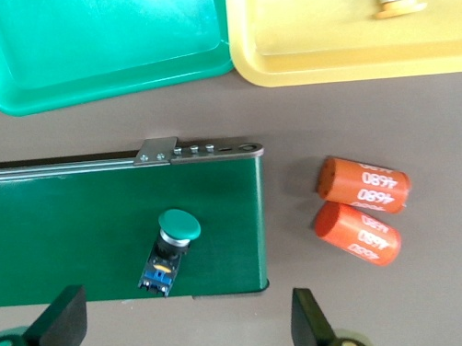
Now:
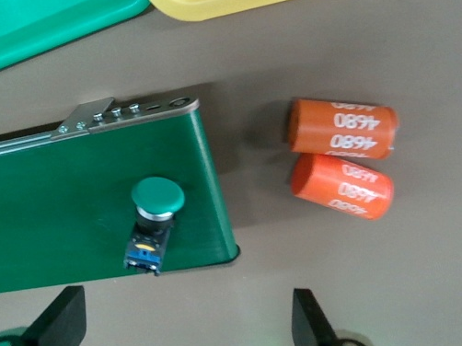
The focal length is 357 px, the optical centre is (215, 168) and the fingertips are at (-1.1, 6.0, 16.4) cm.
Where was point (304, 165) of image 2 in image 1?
[329, 212]
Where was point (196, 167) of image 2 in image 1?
[250, 203]
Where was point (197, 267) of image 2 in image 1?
[221, 294]
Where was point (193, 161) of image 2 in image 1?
[249, 198]
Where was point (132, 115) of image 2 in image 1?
[207, 153]
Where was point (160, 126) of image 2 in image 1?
[230, 165]
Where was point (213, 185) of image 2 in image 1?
[260, 220]
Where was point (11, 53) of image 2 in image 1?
[105, 90]
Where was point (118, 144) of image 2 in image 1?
[190, 176]
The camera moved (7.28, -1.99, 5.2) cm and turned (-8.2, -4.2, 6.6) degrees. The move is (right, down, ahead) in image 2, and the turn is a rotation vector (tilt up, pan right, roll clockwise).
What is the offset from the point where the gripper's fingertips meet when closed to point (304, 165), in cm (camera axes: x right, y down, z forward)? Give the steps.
Same point in image 1: (329, 212)
Lens distortion: small
With the camera's turn undone = (329, 212) rotated by (8.2, 4.2, -6.6) degrees = (359, 146)
Disparity in x = 359 − 304 = 55 px
Pixels from centre = 359 − 215 = 144 px
Depth = (focal length × move right − pixels from centre × move ahead) ÷ disparity = (357 × 7.28 − 144 × 5.2) ÷ 55 = (2598.96 − 748.8) ÷ 55 = 1850.16 ÷ 55 = 33.6 cm
Right of the camera = (x − centre x) × depth ÷ focal length = (304 − 215) × 33.6 ÷ 357 = 8.4 cm
Down from the camera = (y − centre y) × depth ÷ focal length = (165 − 168) × 33.6 ÷ 357 = -0.3 cm
From the fingertips = (right, down, depth) − fingertips = (8.4, -0.3, 33.6) − (-1.1, 6.0, 16.4) = (9.5, -6.3, 17.2) cm
Between the fingers? no
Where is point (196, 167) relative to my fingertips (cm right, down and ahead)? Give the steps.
Same point in image 1: (250, 203)
Lens distortion: small
With the camera's turn undone = (250, 203) rotated by (8.2, 4.2, -6.6) degrees = (277, 146)
Disparity in x = 277 − 196 = 81 px
Pixels from centre = 277 − 215 = 62 px
Depth = (focal length × move right − pixels from centre × move ahead) ÷ disparity = (357 × 7.28 − 62 × 5.2) ÷ 81 = (2598.96 − 322.4) ÷ 81 = 2276.56 ÷ 81 = 28.1 cm
Right of the camera = (x − centre x) × depth ÷ focal length = (196 − 215) × 28.1 ÷ 357 = -1.5 cm
Down from the camera = (y − centre y) × depth ÷ focal length = (167 − 168) × 28.1 ÷ 357 = -0.1 cm
From the fingertips = (right, down, depth) − fingertips = (-1.5, -0.1, 28.1) − (-1.1, 6.0, 16.4) = (-0.4, -6.1, 11.7) cm
Between the fingers? no
